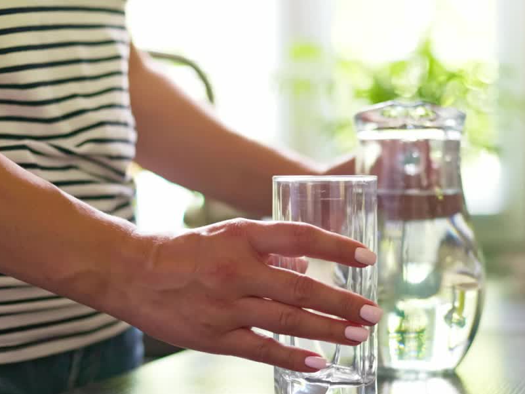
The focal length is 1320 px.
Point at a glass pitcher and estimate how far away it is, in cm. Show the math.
Pixel: (423, 235)
Opposite edges: (408, 104), (435, 371)
Size in the image = sqrt((435 - 408)^2 + (371 - 104)^2) = 268 px
Real size: about 20.0 cm
Depth = focal length * real size / size in the image = 1320 * 20.0 / 268 = 98.5 cm
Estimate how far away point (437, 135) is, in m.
0.989
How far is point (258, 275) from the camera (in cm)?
82.2
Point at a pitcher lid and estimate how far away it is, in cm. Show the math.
Pixel: (409, 117)
Opposite edges: (354, 116), (465, 117)
Size in the image = sqrt((465 - 354)^2 + (117 - 116)^2) = 111 px
Real size: about 8.2 cm
Depth = focal length * real size / size in the image = 1320 * 8.2 / 111 = 97.5 cm
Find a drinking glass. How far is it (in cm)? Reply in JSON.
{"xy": [358, 226], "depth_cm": 86.2}
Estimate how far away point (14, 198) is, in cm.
86.7
